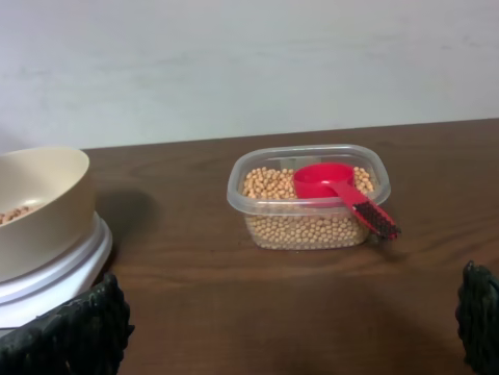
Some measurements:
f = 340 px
Is the red scoop sitting left or right of the fingertips?
Right
Is the bowl located at (36, 177) sitting left or right of the fingertips?
Left
Is the scale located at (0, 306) sitting left or right of the fingertips?
Left
how much further does the gripper need to advance to be level with the bowl located at (36, 177)
Measure in millimeters.
271 mm
Estimate how far from the lens the scale is. Measure in millimeters.
284 mm
Robot, how far forward along the gripper's pointing direction is the red scoop from your fingertips? Measure in millimeters.
219 mm
